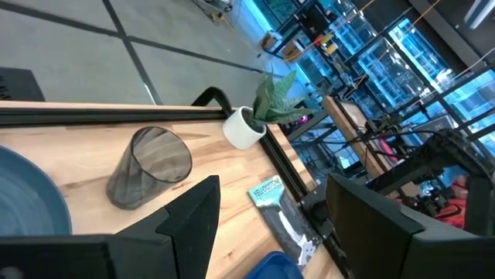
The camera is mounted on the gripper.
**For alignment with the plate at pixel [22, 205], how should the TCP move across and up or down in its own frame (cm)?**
left by 26.9 centimetres and down by 10.9 centimetres

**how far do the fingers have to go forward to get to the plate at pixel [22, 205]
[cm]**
14.3 centimetres

